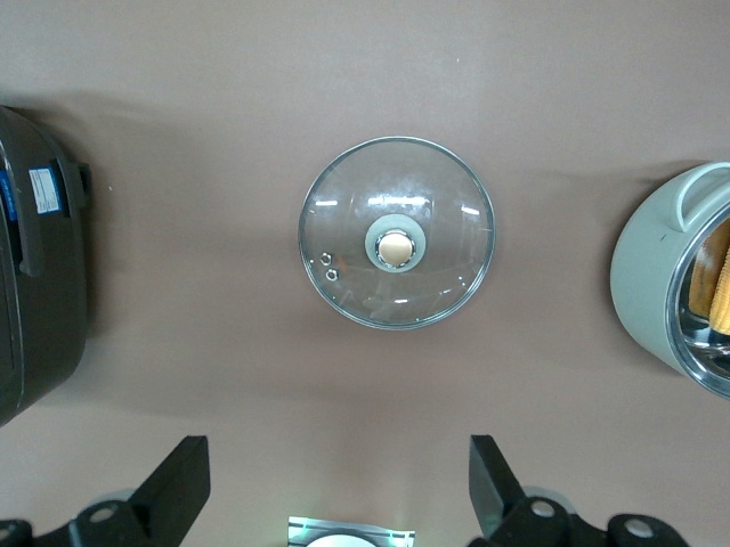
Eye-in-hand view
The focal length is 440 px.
1. i need the depth for the spot at (250, 430)
In centimetres, please. Roughly is fine. Return JSON.
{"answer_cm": 63}
2. i need the depth for the spot at (278, 243)
In centimetres, please. Roughly is fine. Return JSON.
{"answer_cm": 55}
3. i need the depth for the spot at (242, 56)
In centimetres, please. Roughly is fine. Return JSON.
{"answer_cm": 49}
4. i need the depth for the spot at (615, 337)
In centimetres, please. Roughly is fine. Return JSON.
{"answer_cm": 57}
5. i need the depth for the spot at (542, 431)
In centimetres, please. Roughly is fine. Return JSON.
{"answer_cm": 62}
6. i need the depth for the spot at (431, 105)
In centimetres, please. Roughly is fine. Return JSON.
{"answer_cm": 50}
